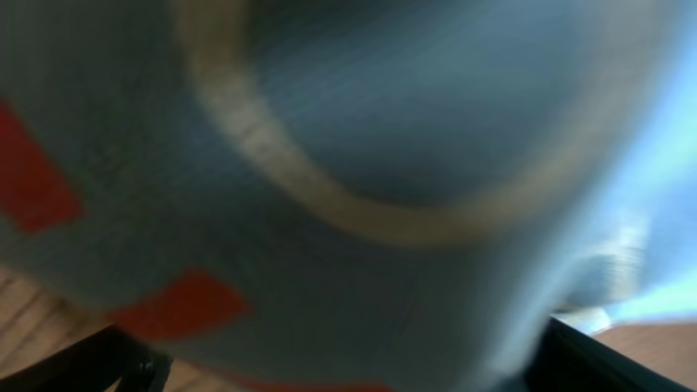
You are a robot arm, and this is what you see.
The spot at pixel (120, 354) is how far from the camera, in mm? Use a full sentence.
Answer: By my estimate, the spot at pixel (120, 354) is 72 millimetres from the camera.
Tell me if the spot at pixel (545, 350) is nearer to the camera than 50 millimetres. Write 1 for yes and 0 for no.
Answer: 0
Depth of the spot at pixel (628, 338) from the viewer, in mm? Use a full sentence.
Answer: Seen from the camera, the spot at pixel (628, 338) lies at a depth of 118 millimetres.
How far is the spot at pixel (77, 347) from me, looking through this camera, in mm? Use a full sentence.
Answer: The z-distance from the camera to the spot at pixel (77, 347) is 66 millimetres.
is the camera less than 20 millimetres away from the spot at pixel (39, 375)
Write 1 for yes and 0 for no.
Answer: 0
